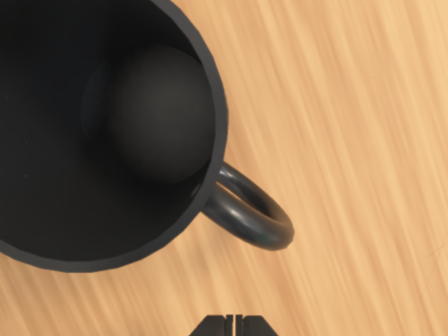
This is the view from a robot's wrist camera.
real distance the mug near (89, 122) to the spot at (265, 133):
8.7 centimeters
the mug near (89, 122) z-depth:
20.6 centimeters
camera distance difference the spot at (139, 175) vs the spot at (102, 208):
5.2 centimeters
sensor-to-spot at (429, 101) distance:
20.6 centimeters
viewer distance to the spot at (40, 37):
13.6 centimeters
